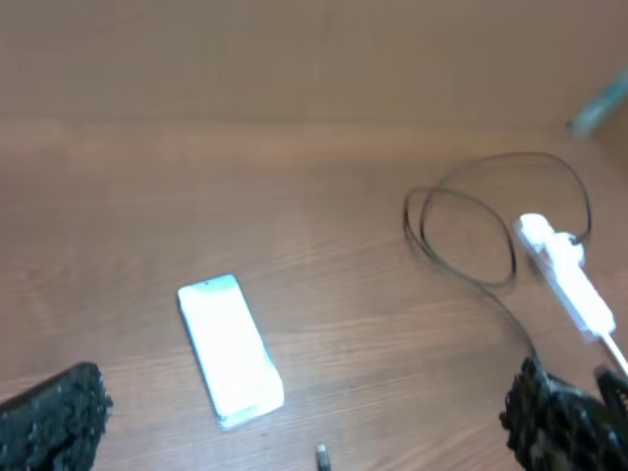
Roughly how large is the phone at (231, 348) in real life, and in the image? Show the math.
Actual size ~ 16.8 cm
Edges: (208, 281), (255, 416)
Apparent size = sqrt((255 - 208)**2 + (416 - 281)**2) = 143 px
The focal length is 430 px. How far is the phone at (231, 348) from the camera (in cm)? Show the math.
Depth = focal length * actual size / apparent size = 430 * 16.8 / 143 = 50.5 cm
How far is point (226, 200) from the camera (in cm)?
60.5
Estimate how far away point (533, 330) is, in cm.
63.2
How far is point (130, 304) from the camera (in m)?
0.48
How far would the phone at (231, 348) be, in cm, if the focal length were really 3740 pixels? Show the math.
Depth = focal length * actual size / apparent size = 3740 * 16.8 / 143 = 439.4 cm
